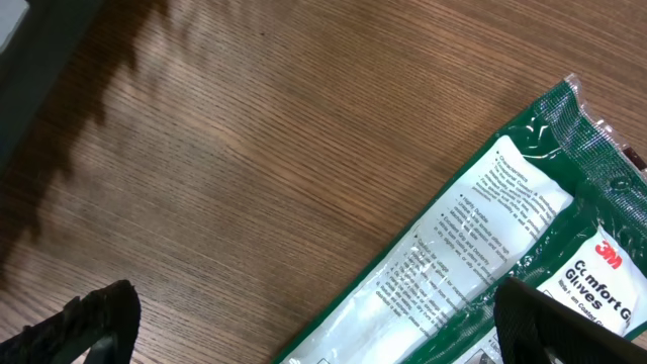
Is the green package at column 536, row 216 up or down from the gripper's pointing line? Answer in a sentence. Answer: In the gripper's own frame, the vertical direction toward the green package at column 536, row 216 is down.
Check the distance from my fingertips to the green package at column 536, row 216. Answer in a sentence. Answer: The Euclidean distance from the gripper fingertips to the green package at column 536, row 216 is 5.7 in.
